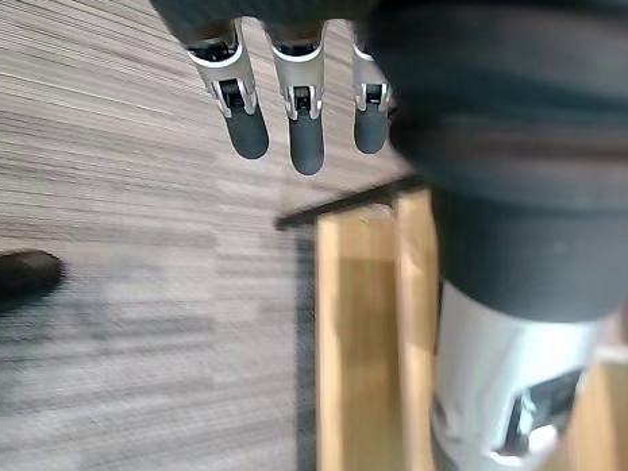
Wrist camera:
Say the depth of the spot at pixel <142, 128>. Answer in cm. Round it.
~59 cm.
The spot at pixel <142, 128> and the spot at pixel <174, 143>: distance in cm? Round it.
~5 cm.
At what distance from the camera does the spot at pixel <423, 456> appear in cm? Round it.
~43 cm.
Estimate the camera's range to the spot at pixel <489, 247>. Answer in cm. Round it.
~6 cm.
